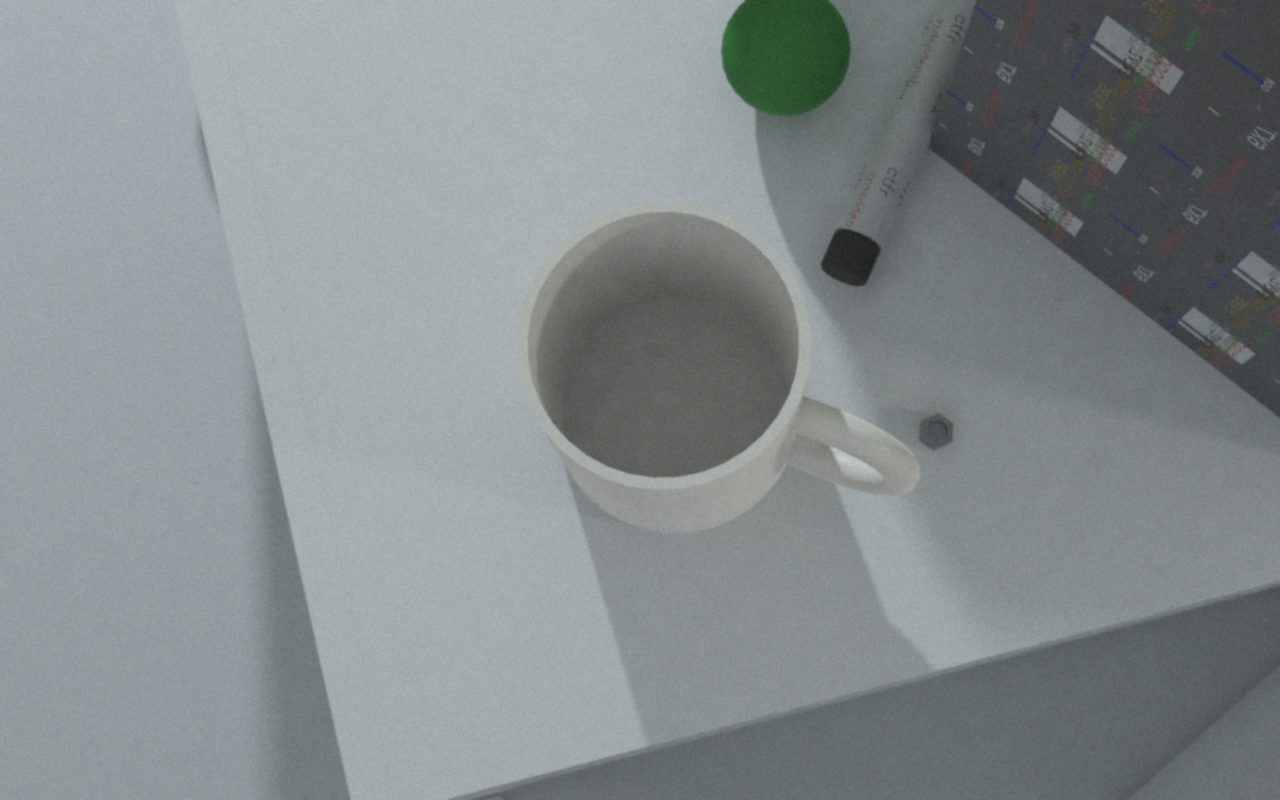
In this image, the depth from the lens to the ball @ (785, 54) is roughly 54.5 cm.
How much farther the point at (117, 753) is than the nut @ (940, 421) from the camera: 28.5 cm.
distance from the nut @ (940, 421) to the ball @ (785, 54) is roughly 12.0 cm
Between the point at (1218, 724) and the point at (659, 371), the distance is 37.7 cm.
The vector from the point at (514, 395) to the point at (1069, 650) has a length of 36.6 cm.
